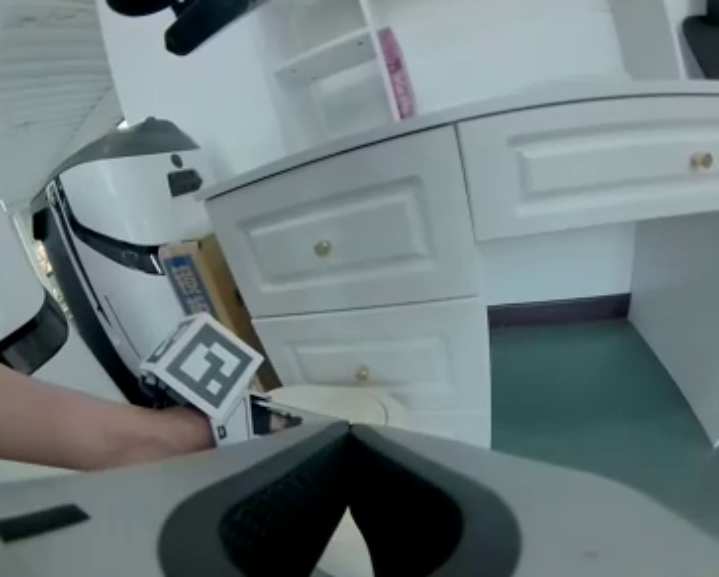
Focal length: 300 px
**Give the depth of the point at (571,127) relative to the camera.
[A] 0.266 m
[B] 0.570 m
[C] 1.222 m
[D] 2.622 m**
[A] 0.266 m

**From this vantage point, how far off is the point at (426,314)?
[A] 0.420 m
[B] 0.596 m**
[A] 0.420 m

**What depth would a depth sensor at the camera report for the point at (591,201)?
[A] 0.106 m
[B] 0.491 m
[C] 0.177 m
[D] 0.295 m**
[D] 0.295 m

